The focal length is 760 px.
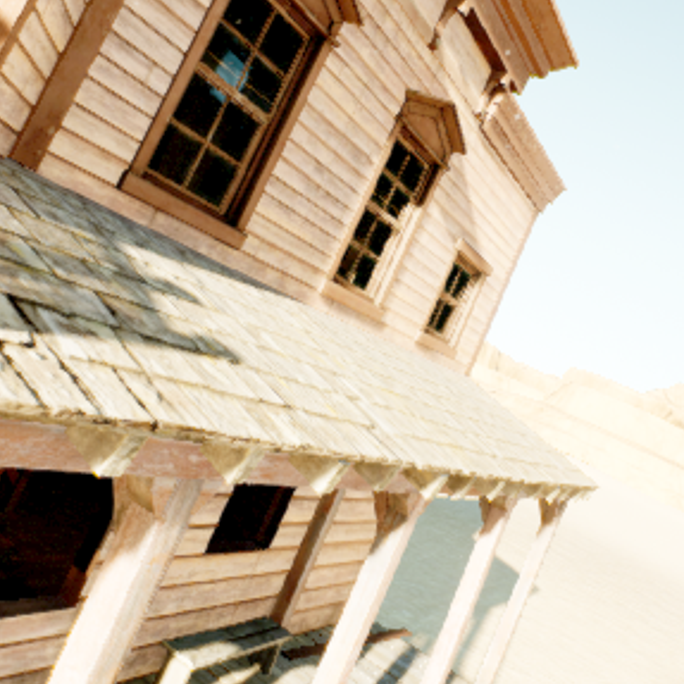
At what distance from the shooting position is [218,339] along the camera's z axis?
3.93m

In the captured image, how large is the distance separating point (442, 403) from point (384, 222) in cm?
213

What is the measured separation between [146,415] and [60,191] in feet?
7.80

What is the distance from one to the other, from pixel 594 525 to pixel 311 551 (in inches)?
1320

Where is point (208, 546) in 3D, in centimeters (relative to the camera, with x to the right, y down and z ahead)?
(-119, 185, 750)

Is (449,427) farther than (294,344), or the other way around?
(449,427)

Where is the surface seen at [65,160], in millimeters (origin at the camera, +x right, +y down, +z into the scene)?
(-1596, -1085, 4561)

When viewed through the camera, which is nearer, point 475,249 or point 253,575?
point 253,575

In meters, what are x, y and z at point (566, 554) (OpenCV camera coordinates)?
(7.72, 7.08, 26.16)

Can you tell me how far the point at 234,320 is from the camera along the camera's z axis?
14.9ft

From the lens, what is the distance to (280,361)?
4.41 metres

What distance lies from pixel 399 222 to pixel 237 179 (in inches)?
102

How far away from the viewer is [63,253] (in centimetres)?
346

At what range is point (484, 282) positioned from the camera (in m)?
10.2

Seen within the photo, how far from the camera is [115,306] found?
3.32 meters

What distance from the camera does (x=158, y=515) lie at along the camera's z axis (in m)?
3.28

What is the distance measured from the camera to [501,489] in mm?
6892

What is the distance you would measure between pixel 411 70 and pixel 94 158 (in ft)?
11.3

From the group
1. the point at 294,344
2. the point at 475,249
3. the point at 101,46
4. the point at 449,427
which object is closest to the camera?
the point at 101,46

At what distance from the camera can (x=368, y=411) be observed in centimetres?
480

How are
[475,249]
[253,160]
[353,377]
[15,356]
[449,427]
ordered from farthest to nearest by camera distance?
1. [475,249]
2. [449,427]
3. [253,160]
4. [353,377]
5. [15,356]

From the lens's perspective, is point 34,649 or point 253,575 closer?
point 34,649

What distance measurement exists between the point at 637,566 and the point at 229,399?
103 feet
